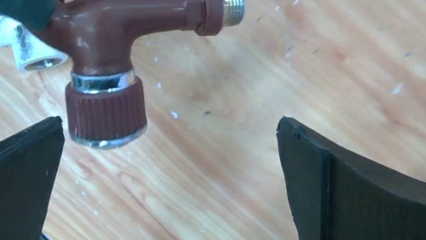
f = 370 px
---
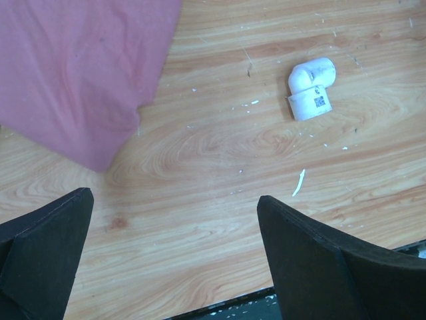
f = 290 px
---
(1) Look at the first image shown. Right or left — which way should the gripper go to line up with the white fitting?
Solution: Left
